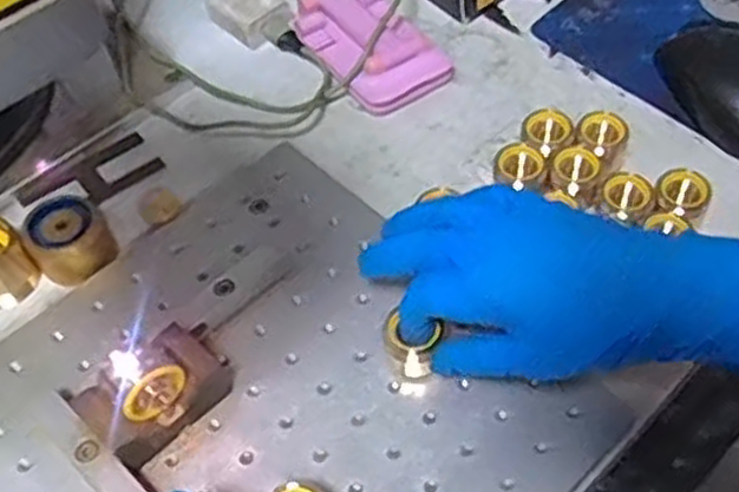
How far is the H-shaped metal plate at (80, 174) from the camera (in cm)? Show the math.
Endpoints: (16, 198), (144, 140)
Actual size: about 8.5 cm
Apparent size = sqrt((144 - 16)^2 + (198 - 140)^2) = 141 px
Focal length: about 860 px
Depth = focal length * actual size / apparent size = 860 * 8.5 / 141 = 51.8 cm
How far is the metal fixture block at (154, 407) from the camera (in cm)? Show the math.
Endpoints: (98, 439), (208, 344)
Actual size: about 6.9 cm
Apparent size = sqrt((208 - 98)^2 + (439 - 344)^2) = 145 px
Depth = focal length * actual size / apparent size = 860 * 6.9 / 145 = 40.9 cm
